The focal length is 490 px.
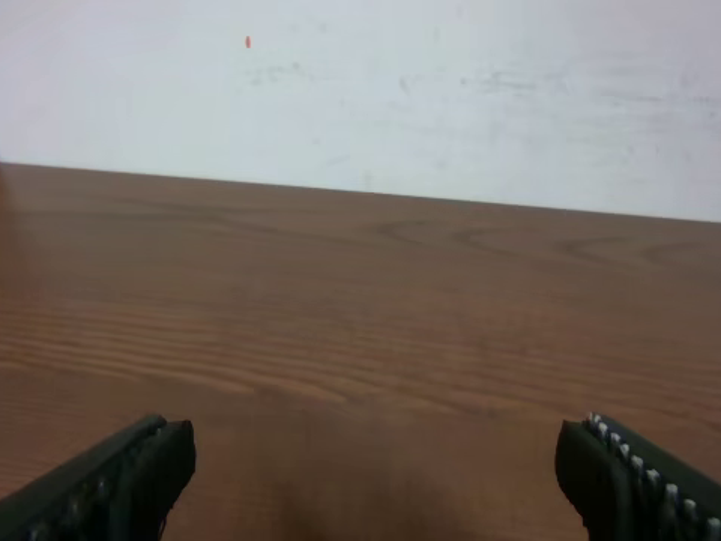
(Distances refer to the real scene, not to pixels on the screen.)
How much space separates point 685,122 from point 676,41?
90 millimetres

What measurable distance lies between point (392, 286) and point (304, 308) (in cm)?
8.4

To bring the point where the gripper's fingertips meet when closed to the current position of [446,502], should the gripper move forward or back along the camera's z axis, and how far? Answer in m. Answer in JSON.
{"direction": "forward", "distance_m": 0.166}

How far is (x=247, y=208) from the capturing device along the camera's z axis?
56.8cm

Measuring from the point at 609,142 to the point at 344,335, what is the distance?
1.320 ft

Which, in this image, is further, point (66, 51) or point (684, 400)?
point (66, 51)

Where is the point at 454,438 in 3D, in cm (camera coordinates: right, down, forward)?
(5.8, 10.3, 29.9)

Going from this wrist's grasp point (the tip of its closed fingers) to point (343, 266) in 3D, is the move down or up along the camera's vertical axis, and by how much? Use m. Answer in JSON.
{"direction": "up", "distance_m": 0.037}

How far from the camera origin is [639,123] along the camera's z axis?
540mm

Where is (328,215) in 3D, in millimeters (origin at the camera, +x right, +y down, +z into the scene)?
(-36, -62, 556)

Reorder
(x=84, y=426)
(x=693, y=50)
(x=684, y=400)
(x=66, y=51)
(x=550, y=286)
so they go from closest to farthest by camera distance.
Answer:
(x=84, y=426)
(x=684, y=400)
(x=550, y=286)
(x=693, y=50)
(x=66, y=51)

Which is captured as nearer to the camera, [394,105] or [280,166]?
[394,105]

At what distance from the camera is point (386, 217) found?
558mm

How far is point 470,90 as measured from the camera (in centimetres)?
54.3

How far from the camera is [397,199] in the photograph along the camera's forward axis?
60.5 cm

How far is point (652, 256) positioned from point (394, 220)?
0.280m

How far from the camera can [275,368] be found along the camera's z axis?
344 millimetres

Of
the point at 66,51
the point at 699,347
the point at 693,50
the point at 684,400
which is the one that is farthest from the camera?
the point at 66,51

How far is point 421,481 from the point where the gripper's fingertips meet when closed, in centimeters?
19.8

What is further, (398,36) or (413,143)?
(413,143)

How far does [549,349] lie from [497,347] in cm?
4.1

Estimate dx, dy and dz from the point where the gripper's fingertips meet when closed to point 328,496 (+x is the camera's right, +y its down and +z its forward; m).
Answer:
(-0.020, 0.088, 0.168)

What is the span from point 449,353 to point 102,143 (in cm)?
52.1

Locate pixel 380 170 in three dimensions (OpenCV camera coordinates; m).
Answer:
(0.026, -0.123, 0.602)

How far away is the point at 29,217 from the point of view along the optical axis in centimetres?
52.9

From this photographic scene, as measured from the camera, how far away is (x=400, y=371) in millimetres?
346

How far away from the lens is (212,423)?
11.92 inches
